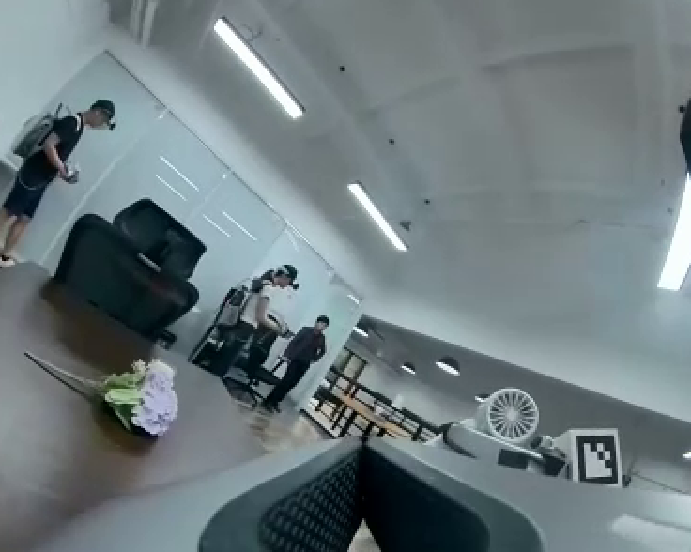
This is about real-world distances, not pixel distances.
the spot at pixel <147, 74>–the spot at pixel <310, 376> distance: 5.05 meters
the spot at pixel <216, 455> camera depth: 0.51 meters
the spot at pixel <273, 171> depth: 3.93 meters
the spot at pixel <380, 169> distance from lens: 3.95 meters
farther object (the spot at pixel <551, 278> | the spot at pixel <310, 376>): The spot at pixel <310, 376>
